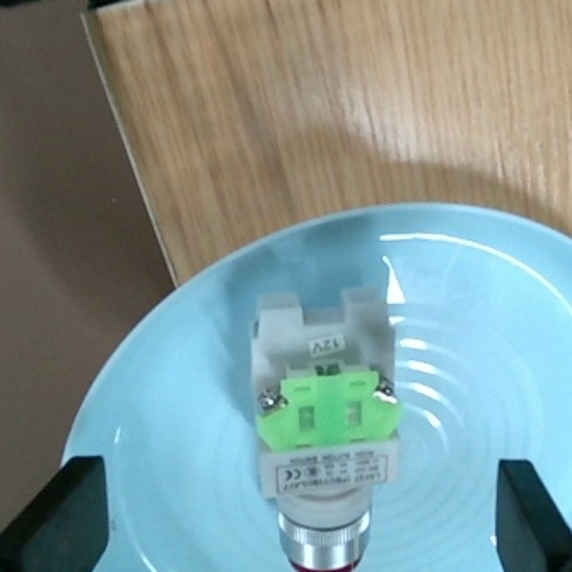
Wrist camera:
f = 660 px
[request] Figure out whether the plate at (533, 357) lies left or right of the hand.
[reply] right
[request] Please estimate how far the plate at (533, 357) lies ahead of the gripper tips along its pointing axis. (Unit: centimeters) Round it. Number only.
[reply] 5
